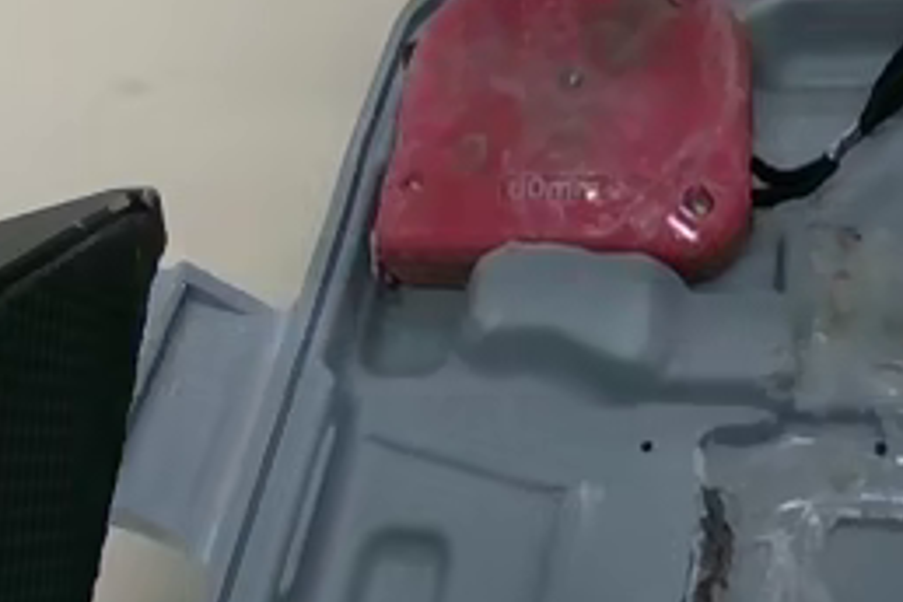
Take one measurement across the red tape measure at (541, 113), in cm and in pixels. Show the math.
Real span ≈ 5.9 cm
Edges: (397, 113), (750, 113)
Apparent span = 750 - 397 = 353 px
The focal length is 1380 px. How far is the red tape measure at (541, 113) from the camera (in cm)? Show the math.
Depth = focal length · real span / apparent span = 1380 · 5.9 / 353 = 23.1 cm
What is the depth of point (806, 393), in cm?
19.5
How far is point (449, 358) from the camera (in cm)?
21.2
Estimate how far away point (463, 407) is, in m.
0.20
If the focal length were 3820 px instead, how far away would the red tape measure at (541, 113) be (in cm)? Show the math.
Depth = focal length · real span / apparent span = 3820 · 5.9 / 353 = 63.8 cm
